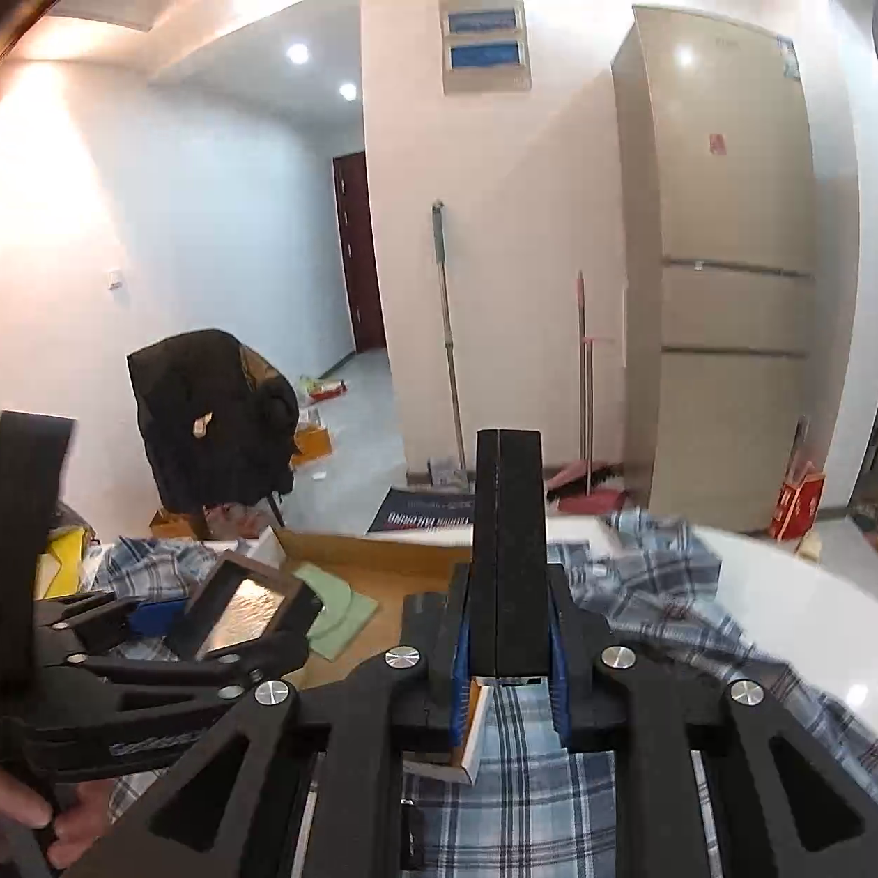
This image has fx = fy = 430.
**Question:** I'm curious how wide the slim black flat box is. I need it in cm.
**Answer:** 1.9 cm

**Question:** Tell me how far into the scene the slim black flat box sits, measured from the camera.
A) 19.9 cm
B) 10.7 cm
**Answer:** B

